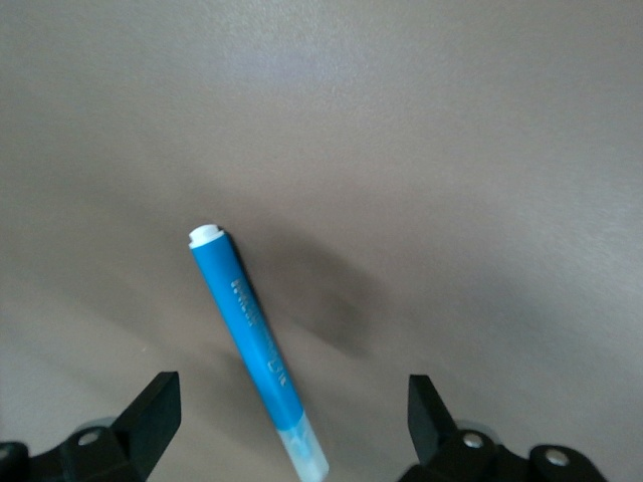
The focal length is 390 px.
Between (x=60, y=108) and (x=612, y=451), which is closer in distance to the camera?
(x=60, y=108)

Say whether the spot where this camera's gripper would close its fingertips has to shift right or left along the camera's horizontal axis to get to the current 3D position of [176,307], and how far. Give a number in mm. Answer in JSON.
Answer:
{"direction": "left", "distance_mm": 54}

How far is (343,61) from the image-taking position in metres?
0.14

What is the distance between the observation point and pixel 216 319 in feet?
0.56

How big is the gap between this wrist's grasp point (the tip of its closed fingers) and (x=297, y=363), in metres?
0.01

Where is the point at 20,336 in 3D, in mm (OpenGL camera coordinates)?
(-141, -44, -180)

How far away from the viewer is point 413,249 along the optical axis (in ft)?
0.51

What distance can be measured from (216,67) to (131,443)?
0.13m

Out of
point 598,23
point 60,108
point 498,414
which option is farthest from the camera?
point 498,414

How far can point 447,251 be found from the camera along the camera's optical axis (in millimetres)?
154

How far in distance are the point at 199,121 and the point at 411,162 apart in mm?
82

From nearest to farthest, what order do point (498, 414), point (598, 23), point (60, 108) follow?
point (598, 23) → point (60, 108) → point (498, 414)

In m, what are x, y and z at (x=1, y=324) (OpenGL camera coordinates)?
(-0.150, -0.038, -0.179)

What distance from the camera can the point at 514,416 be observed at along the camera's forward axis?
0.17 meters

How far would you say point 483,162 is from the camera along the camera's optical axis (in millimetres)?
144

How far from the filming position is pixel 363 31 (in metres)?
0.14

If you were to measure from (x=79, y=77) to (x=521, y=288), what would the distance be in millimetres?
191

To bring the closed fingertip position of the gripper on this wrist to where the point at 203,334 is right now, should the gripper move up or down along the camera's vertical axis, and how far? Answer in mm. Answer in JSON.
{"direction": "up", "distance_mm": 19}

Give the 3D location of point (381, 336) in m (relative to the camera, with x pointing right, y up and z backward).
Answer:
(0.024, -0.040, -0.166)

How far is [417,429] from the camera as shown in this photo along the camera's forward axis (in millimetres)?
133

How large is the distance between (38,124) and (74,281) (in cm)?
6.7

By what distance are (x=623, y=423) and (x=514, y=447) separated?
0.05 m

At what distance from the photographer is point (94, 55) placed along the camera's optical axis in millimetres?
144

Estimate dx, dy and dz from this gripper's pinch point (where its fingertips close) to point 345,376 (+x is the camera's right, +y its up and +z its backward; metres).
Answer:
(0.020, 0.000, -0.009)

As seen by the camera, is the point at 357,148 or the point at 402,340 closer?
the point at 357,148

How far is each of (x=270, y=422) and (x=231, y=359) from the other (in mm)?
37
